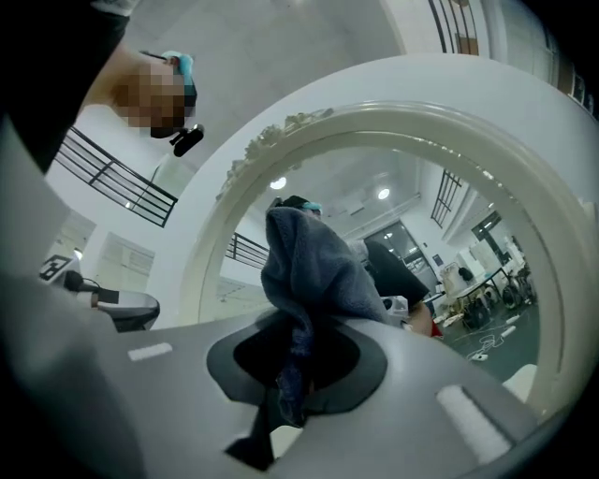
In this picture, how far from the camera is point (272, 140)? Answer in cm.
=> 25.1 centimetres.
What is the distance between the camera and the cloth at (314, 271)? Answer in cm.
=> 9.4 centimetres.
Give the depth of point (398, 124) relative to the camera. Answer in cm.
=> 13.1 centimetres.
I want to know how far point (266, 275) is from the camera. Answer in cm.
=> 10.1 centimetres.
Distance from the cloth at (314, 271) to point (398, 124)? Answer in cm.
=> 20.5 centimetres.
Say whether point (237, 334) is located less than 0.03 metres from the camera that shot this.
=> No.
